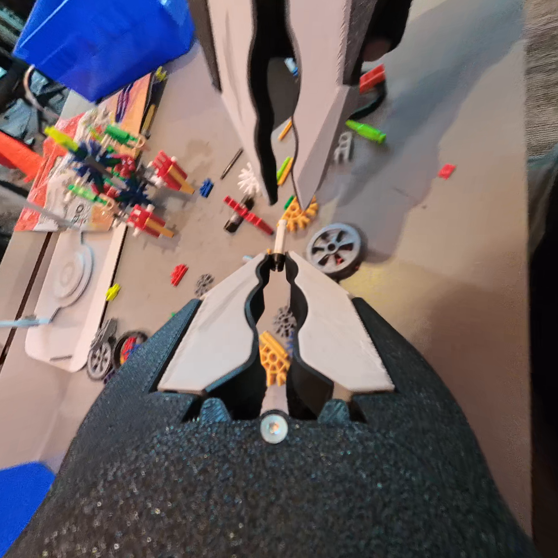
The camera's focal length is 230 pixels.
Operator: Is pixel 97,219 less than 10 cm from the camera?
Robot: No.
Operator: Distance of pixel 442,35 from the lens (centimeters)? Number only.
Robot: 17.6
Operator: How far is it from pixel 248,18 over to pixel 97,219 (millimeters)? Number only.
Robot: 315
